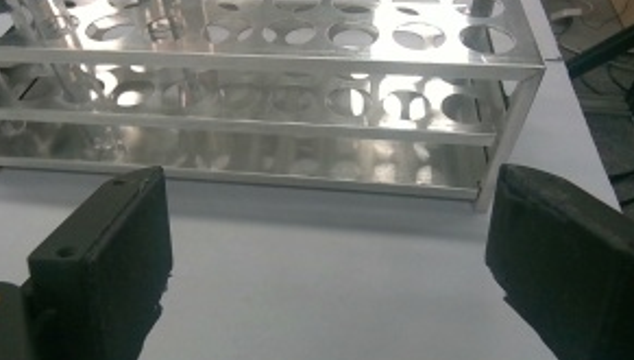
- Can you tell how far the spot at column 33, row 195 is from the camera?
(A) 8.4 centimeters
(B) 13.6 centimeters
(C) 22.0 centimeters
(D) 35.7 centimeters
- C
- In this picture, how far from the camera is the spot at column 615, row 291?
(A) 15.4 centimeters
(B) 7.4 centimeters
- B
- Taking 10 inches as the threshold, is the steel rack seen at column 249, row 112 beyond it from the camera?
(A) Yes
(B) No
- B
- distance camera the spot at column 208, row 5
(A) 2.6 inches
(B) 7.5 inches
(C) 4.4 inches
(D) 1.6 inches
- B
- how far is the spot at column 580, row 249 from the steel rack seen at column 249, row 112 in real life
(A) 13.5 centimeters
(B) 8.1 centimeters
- A
